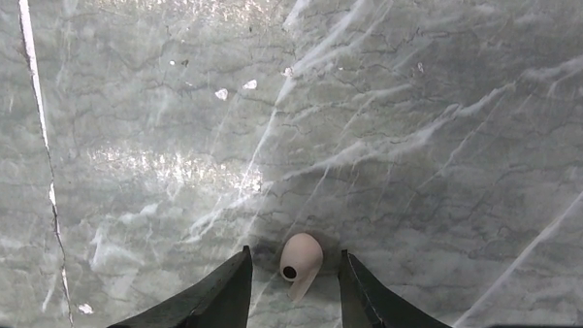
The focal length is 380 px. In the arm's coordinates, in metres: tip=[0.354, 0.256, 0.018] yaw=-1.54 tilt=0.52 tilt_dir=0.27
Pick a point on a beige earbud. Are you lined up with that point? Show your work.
Beige earbud: pixel (302, 256)
Going straight down, the gripper lands at: (294, 260)
Offset right in the picture ≈ 0.004 m
Offset up in the picture ≈ 0.006 m
Picture right, in the arm's axes = (cos(yaw), sin(yaw)) = (cos(-1.54), sin(-1.54)) = (0.031, -1.000)
Picture up, in the arm's axes = (-sin(yaw), cos(yaw)) = (1.000, 0.031)
Move = offset right × picture right + offset up × picture up = 0.004 × (0.031, -1.000) + 0.006 × (1.000, 0.031) = (0.006, -0.004) m
Goal = tip + move = (0.354, 0.256) + (0.006, -0.004) = (0.360, 0.252) m
Length of the move = √(0.006² + (-0.004)²) = 0.007 m
Lined up (within 0.02 m)? 0.007 < 0.02, so yes
